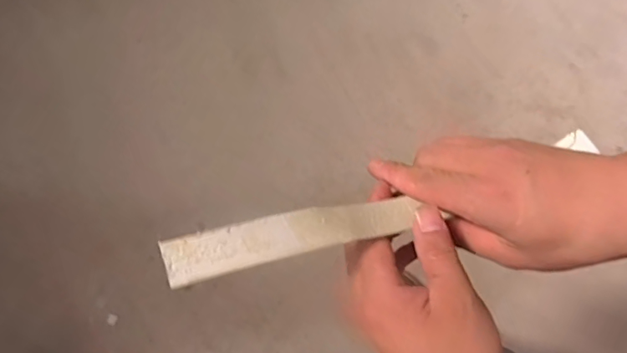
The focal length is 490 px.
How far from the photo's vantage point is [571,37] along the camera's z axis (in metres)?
1.316

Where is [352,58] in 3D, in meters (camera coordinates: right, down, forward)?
(0.104, -0.316, 1.313)

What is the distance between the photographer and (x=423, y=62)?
4.268 feet

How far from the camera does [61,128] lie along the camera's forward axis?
1.232 m

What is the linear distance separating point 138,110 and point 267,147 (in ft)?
1.142

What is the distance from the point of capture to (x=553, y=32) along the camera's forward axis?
1320mm

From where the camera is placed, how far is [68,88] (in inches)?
48.81

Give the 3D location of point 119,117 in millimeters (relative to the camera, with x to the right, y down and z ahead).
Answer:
(-501, -152, 1265)

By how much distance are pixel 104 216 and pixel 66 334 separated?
0.285 meters

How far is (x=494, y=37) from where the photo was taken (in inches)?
51.27

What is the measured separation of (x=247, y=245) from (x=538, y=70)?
49.20 inches

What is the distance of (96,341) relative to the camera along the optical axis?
1150 mm

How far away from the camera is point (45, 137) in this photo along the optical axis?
121.8 cm

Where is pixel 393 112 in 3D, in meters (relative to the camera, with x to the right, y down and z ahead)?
(0.213, -0.170, 1.307)

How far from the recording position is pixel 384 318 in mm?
270

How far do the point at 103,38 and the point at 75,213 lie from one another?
44.8 cm

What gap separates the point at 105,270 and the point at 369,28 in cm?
91.6

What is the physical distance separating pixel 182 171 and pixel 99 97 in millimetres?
281

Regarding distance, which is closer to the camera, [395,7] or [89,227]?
[89,227]
